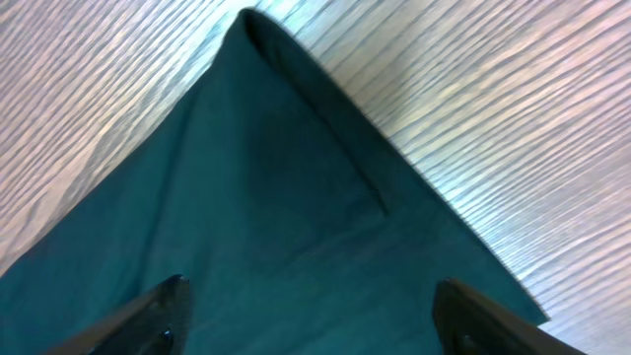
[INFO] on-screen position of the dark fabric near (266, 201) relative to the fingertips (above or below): above
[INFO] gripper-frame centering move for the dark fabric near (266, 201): 3.4 cm left, 4.2 cm down
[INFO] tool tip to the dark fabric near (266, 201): 14.1 cm
